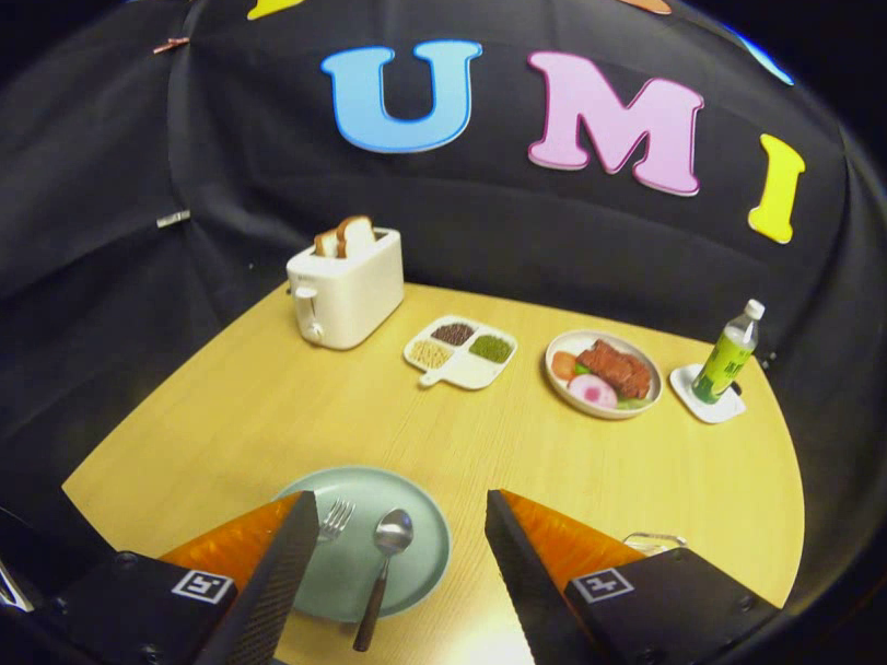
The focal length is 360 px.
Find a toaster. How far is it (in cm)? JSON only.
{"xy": [347, 284], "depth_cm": 53.1}
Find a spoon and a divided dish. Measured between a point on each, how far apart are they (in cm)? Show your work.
Spoon: pixel (386, 563), depth ~ 29.9 cm
Divided dish: pixel (462, 351), depth ~ 58.2 cm
Difference in the image plane ~ 26.8 cm
Depth difference = 58.2 - 29.9 = 28.3 cm
Straight-line distance = sqrt(difference in the image plane**2 + depth difference**2) = sqrt(26.8**2 + 28.3**2) = 39.0 cm
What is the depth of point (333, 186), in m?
0.728
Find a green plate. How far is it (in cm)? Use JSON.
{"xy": [422, 514], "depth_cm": 34.6}
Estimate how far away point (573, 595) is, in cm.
6.3
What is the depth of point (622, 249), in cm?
62.6
